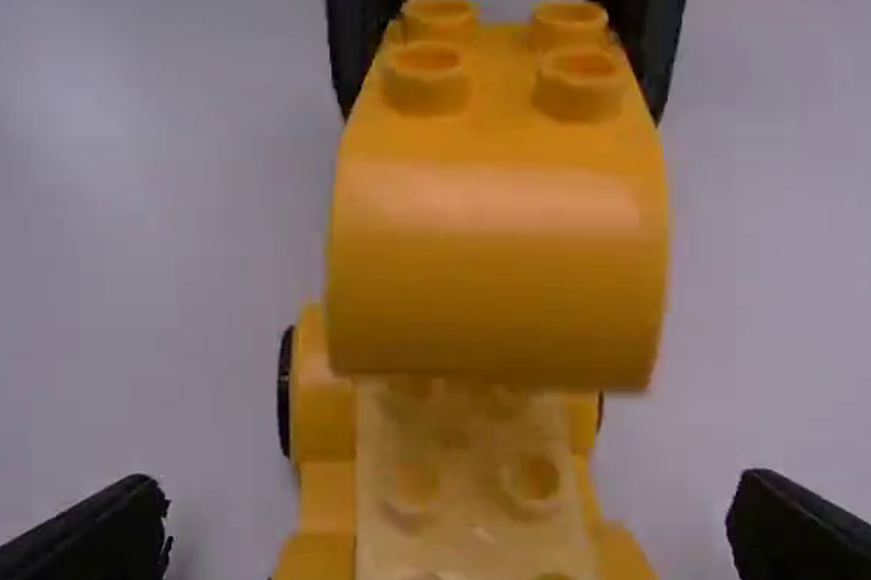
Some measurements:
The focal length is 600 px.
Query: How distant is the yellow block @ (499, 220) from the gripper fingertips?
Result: 57 mm away.
